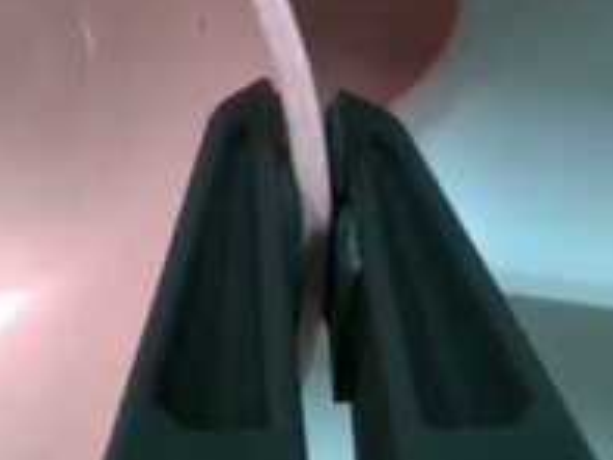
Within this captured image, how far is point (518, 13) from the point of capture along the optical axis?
1.276ft

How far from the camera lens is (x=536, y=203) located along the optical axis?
1.150 feet

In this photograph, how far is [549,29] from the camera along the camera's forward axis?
38.4cm

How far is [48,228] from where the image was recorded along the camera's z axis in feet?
0.544

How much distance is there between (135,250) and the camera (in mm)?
155

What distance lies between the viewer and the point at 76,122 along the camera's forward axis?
0.158 m

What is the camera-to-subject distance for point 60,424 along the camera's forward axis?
0.509 ft

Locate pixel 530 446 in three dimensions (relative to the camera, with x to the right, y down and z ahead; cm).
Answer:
(1.7, 1.6, 8.0)

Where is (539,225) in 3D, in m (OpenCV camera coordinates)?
(0.077, -0.002, 0.347)

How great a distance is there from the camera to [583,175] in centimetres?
35.4

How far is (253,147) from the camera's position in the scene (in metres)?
0.107

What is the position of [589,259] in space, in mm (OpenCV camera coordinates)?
(91, 9, 341)
